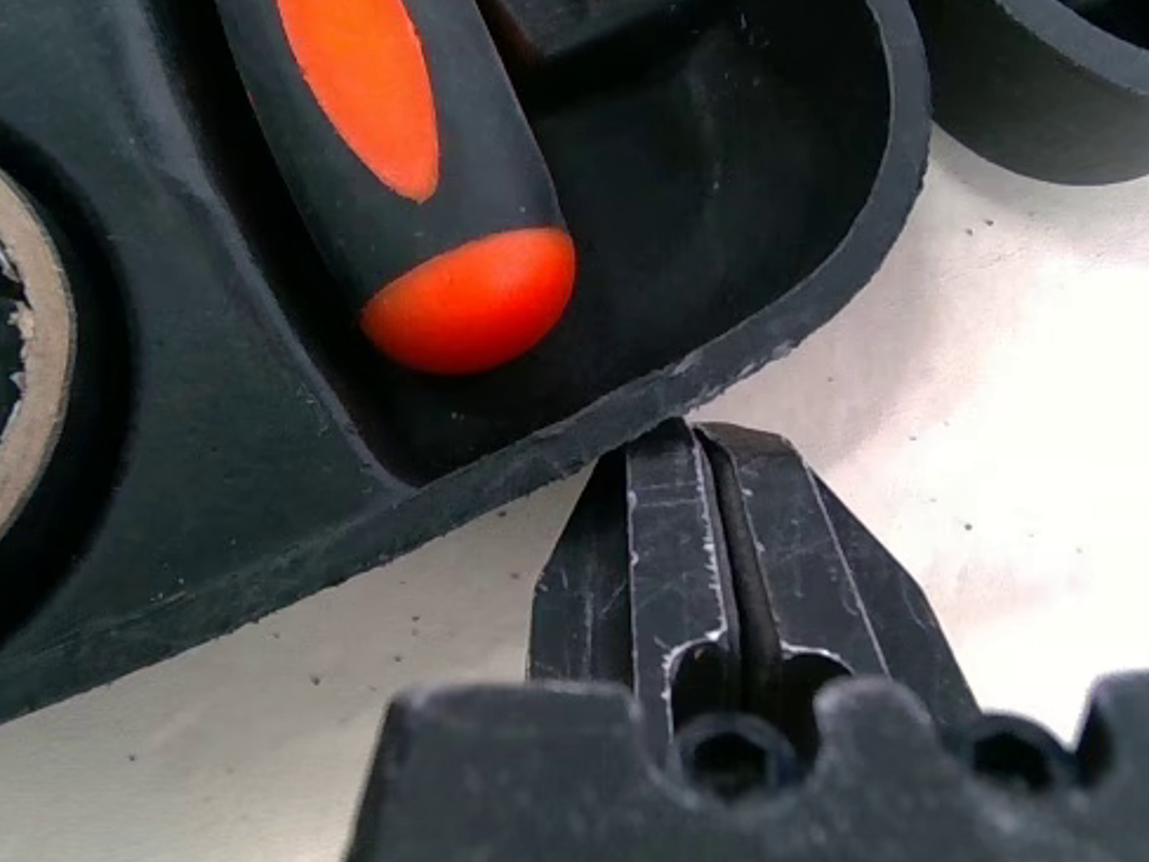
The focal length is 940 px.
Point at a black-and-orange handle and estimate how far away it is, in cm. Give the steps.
Position in the image: (384, 102)
Edges: (268, 143), (493, 46)
Size in pixels = √((493 - 268)² + (143 - 46)²) = 245 px
Physical size ≈ 2.5 cm
Distance from the camera = focal length × physical size / size in pixels = 940 × 2.5 / 245 = 9.6 cm
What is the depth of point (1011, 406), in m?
0.120
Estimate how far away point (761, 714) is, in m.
0.067
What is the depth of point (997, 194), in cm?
12.7
